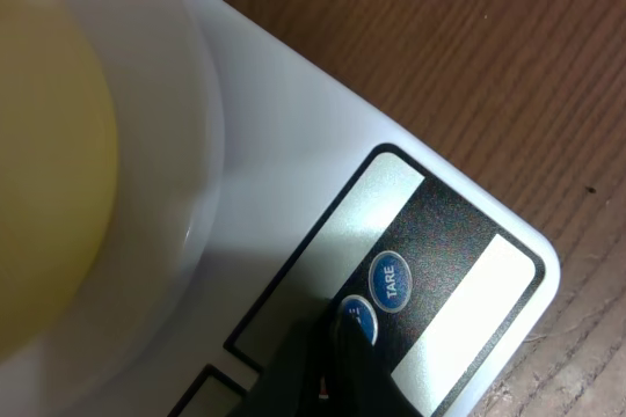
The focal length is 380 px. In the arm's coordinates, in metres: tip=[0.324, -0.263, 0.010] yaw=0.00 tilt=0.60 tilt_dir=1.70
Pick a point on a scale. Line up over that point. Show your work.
Scale: pixel (354, 225)
Going straight down, the gripper lands at: (324, 341)
Gap right in the picture: about 0.007 m
Gap up in the picture: about 0.029 m
Picture right, in the arm's axes = (cos(yaw), sin(yaw)) = (cos(0.00), sin(0.00)) = (1.000, 0.000)
Picture up, in the arm's axes = (-sin(yaw), cos(yaw)) = (0.000, 1.000)
Move = gap right * picture right + gap up * picture up = 0.007 * (1.000, 0.000) + 0.029 * (0.000, 1.000) = (0.007, 0.029) m
New position = tip + move = (0.324, -0.263) + (0.007, 0.029) = (0.331, -0.234) m
Distance to move = sqrt(0.007^2 + 0.029^2) = 0.030 m
Already lined up (within 0.02 m)? 0.030 >= 0.02, so no
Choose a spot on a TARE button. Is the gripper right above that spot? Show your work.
TARE button: pixel (390, 277)
Going straight down, the gripper lands at: (324, 341)
Gap right in the picture: about 0.016 m
Gap up in the picture: about 0.016 m
Picture right, in the arm's axes = (cos(yaw), sin(yaw)) = (cos(0.00), sin(0.00)) = (1.000, 0.000)
Picture up, in the arm's axes = (-sin(yaw), cos(yaw)) = (0.000, 1.000)
Move = gap right * picture right + gap up * picture up = 0.016 * (1.000, 0.000) + 0.016 * (0.000, 1.000) = (0.016, 0.016) m
New position = tip + move = (0.324, -0.263) + (0.016, 0.016) = (0.340, -0.247) m
Distance to move = sqrt(0.016^2 + 0.016^2) = 0.023 m
Lined up (within 0.02 m)? 0.023 >= 0.02, so no
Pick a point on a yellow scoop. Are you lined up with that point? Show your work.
Yellow scoop: pixel (35, 123)
Going straight down, the gripper lands at: (324, 341)
Gap right in the picture: about -0.064 m
Gap up in the picture: about 0.050 m
Picture right, in the arm's axes = (cos(yaw), sin(yaw)) = (cos(0.00), sin(0.00)) = (1.000, 0.000)
Picture up, in the arm's axes = (-sin(yaw), cos(yaw)) = (0.000, 1.000)
Move = gap right * picture right + gap up * picture up = -0.064 * (1.000, 0.000) + 0.050 * (0.000, 1.000) = (-0.064, 0.050) m
New position = tip + move = (0.324, -0.263) + (-0.064, 0.050) = (0.260, -0.213) m
Distance to move = sqrt((-0.064)^2 + 0.050^2) = 0.081 m
Lined up (within 0.02 m)? 0.081 >= 0.02, so no
